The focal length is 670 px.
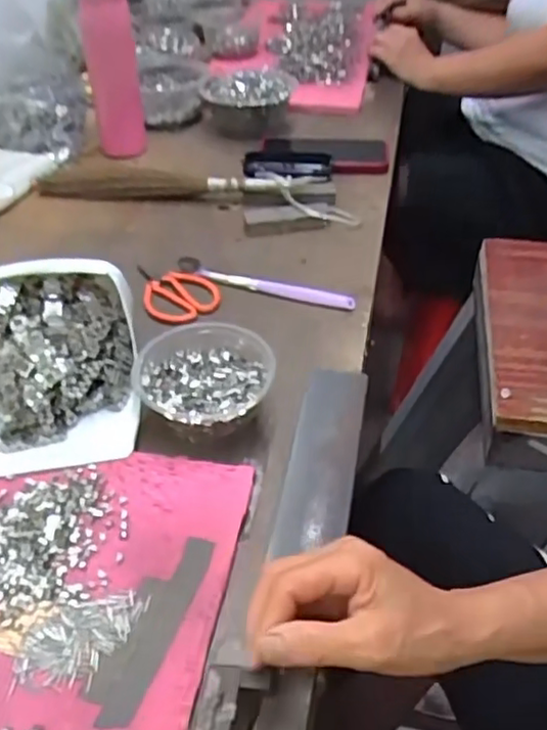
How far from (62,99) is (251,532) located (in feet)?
2.298

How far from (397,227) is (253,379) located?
0.723m

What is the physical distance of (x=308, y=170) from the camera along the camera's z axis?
0.805 m

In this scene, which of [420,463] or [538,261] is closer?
[538,261]

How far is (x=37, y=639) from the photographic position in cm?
38.3

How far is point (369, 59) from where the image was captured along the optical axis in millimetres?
1131

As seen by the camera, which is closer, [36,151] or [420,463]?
[36,151]

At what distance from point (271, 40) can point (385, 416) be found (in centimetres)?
87.4

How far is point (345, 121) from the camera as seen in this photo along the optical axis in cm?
100.7

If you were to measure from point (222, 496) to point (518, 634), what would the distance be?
20.2 cm

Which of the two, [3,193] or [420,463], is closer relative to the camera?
[3,193]

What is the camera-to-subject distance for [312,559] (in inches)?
14.02

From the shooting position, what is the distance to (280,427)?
0.511 metres

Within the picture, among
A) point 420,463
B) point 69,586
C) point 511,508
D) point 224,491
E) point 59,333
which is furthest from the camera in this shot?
point 420,463

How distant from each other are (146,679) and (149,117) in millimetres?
794

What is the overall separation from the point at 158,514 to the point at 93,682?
113 mm

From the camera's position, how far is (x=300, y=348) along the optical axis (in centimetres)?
58.6

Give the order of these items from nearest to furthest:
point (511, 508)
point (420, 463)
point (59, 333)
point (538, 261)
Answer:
point (59, 333) < point (511, 508) < point (538, 261) < point (420, 463)

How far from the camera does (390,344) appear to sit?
157.5cm

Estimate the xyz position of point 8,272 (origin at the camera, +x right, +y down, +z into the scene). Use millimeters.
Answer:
(-212, -74, 531)

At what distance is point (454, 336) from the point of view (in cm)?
85.8

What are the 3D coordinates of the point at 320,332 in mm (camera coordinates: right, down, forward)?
(42, -29, 606)

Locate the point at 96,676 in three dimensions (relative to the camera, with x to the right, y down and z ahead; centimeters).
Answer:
(-9.8, 17.2, 36.8)
